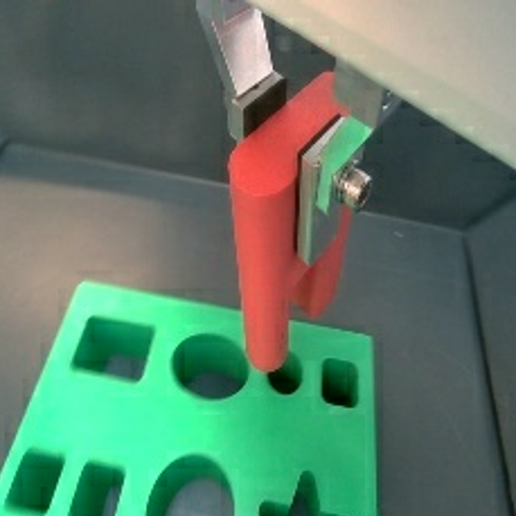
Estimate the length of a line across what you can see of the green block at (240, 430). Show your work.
Actual size ~ 23.2 cm
Endpoints: (21, 430), (372, 430)
Size in pixels = 372 - 21 = 351 px
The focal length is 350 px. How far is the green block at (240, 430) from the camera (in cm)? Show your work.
Depth = focal length * actual size / size in pixels = 350 * 23.2 / 351 = 23.1 cm
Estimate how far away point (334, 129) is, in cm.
12.0
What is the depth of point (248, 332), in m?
0.171
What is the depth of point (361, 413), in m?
0.244
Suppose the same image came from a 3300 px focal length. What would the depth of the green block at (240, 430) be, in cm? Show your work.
Depth = focal length * actual size / size in pixels = 3300 * 23.2 / 351 = 218.1 cm
